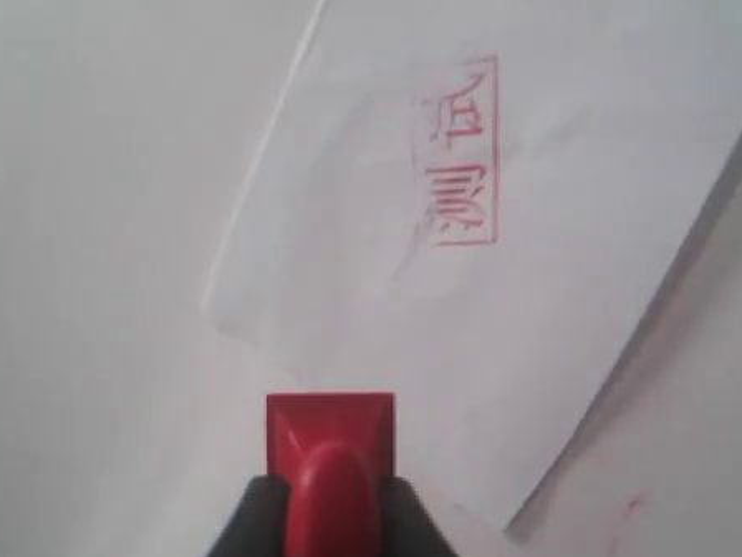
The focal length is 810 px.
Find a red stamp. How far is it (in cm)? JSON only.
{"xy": [456, 116], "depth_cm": 18.1}
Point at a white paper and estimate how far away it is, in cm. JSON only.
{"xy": [484, 174], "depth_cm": 17.7}
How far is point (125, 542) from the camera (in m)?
0.242
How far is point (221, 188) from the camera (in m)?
0.216
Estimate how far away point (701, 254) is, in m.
0.156
